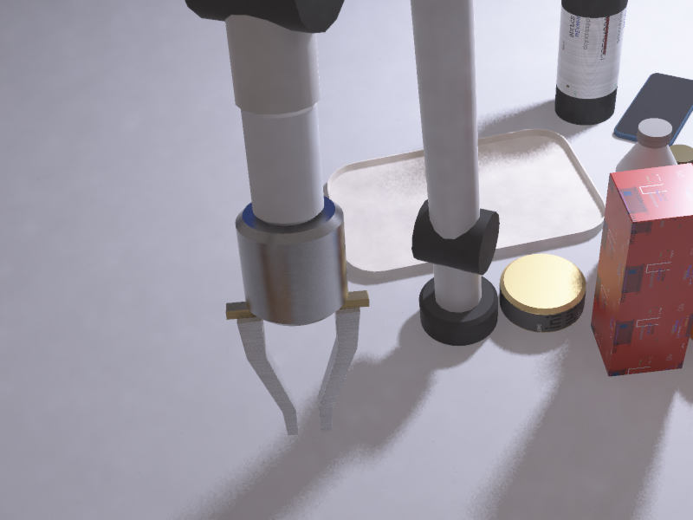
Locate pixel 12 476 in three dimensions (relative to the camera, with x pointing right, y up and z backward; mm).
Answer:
(-313, -203, -801)

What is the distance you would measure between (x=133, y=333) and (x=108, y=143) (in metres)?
0.374

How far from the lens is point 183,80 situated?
1285 mm

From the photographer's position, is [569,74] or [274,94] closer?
[274,94]

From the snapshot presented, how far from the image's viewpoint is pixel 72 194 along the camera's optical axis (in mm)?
1109

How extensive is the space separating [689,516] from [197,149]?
2.467ft

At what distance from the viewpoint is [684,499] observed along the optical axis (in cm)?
70.7

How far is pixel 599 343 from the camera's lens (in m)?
0.826

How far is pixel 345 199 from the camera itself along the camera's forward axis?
1033 mm

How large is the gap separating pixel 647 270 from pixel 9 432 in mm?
616

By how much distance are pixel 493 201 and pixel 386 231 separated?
132 millimetres

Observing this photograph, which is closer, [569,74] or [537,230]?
[537,230]

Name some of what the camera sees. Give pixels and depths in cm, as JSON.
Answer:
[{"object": "phone", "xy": [659, 104], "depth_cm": 109.1}, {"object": "box", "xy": [645, 270], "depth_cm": 70.9}]

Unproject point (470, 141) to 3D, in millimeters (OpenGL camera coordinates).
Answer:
(102, 97, -698)

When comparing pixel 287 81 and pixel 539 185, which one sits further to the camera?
pixel 539 185

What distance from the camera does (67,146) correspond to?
119.2 centimetres

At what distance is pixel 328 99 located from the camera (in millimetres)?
1202

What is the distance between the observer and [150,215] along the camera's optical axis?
106.0 centimetres
